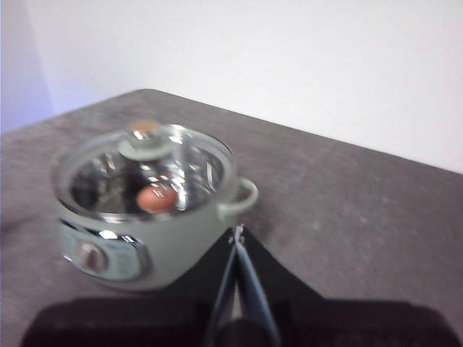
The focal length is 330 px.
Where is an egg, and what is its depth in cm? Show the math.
Position in the image: (156, 198)
Edge pixels: (137, 202), (176, 194)
Size in pixels = √((176 - 137)² + (202 - 194)²) = 40 px
True size ≈ 5.6 cm
Depth = focal length · true size / size in pixels = 330 · 5.6 / 40 = 46.2 cm
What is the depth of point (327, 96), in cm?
79.5
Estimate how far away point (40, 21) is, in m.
1.256
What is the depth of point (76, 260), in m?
0.383
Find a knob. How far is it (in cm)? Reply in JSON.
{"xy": [92, 258], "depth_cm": 36.8}
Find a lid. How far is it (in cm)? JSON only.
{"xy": [182, 159], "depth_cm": 52.6}
